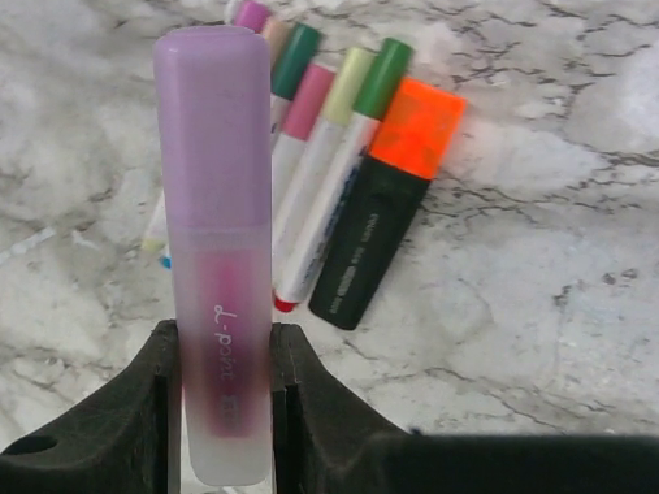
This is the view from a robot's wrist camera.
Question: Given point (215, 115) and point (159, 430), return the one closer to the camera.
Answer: Point (159, 430), I think.

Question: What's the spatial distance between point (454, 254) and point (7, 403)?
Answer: Roughly 280 mm in a straight line.

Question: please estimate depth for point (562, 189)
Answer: About 226 mm.

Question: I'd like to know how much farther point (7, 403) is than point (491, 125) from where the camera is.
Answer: 96 mm, approximately.

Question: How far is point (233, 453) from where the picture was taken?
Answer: I'd say 146 mm.

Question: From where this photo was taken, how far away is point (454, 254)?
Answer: About 240 mm from the camera.

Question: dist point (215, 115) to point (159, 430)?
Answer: About 61 mm, straight-line.

